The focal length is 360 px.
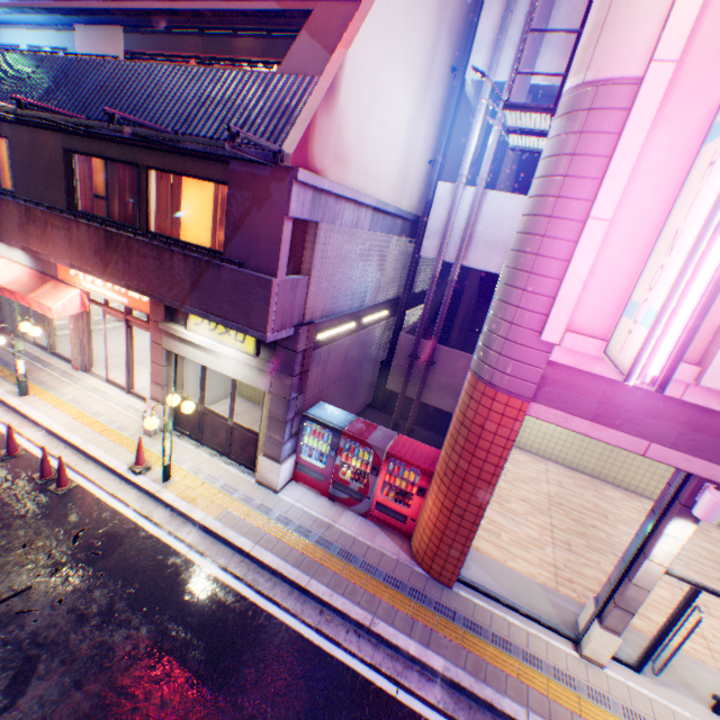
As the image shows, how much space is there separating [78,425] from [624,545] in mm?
15434

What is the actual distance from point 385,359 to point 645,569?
10.0 meters

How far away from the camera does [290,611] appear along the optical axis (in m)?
6.70

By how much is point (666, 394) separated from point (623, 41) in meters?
4.69

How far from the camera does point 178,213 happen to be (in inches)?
364

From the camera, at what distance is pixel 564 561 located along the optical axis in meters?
8.94

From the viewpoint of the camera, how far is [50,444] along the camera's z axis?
366 inches

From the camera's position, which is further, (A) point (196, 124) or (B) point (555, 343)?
(A) point (196, 124)

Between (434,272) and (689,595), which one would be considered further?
(434,272)

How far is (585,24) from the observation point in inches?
204

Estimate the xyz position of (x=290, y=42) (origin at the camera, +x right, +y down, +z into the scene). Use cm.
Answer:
(-162, -743, 841)

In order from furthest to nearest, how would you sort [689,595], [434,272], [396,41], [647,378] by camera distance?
1. [434,272]
2. [396,41]
3. [689,595]
4. [647,378]

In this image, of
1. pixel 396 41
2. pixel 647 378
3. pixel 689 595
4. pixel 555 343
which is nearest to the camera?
pixel 647 378

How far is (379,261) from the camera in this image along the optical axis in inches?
423

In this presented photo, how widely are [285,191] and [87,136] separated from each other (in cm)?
723

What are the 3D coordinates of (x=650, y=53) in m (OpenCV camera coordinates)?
(3.59, -3.78, 4.44)

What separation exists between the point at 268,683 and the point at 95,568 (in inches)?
151

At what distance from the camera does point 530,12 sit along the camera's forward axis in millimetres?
5836

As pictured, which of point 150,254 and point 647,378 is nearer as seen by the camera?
point 647,378

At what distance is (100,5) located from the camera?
30.0 feet

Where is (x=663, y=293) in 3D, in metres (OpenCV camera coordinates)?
(3.17, -0.70, 3.77)

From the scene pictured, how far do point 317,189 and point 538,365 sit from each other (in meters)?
4.98

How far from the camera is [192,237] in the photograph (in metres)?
9.57
